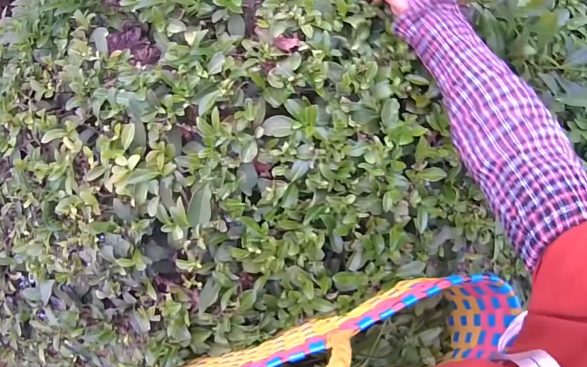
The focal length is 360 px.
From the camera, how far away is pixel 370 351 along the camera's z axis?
1.235 feet

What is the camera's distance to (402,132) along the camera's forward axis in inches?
15.18

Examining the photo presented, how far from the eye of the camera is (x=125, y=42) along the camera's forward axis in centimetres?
125.4

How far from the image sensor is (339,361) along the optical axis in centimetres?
21.0

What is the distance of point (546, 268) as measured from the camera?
0.184 m

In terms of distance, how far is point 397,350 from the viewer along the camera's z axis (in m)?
0.379

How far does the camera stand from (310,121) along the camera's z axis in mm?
388
